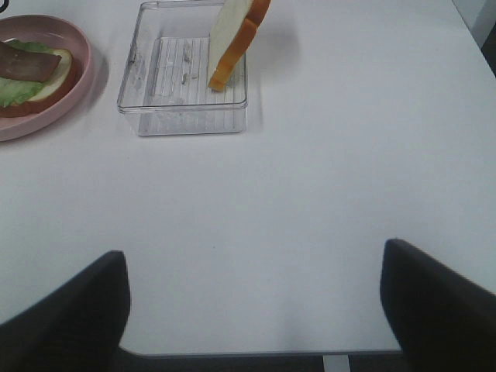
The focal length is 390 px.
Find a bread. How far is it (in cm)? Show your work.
Location: (63, 79)
Endpoints: (18, 116), (73, 58)
Span in the image = sqrt((73 - 18)^2 + (116 - 58)^2) = 80 px
Actual span: about 9.4 cm
Distance from the camera = focal length * actual span / span in the image = 390 * 9.4 / 80 = 45.8 cm
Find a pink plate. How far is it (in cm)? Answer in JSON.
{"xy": [57, 32], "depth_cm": 51.3}
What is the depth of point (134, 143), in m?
0.43
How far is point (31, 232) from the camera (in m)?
0.37
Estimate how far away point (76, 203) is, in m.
0.39
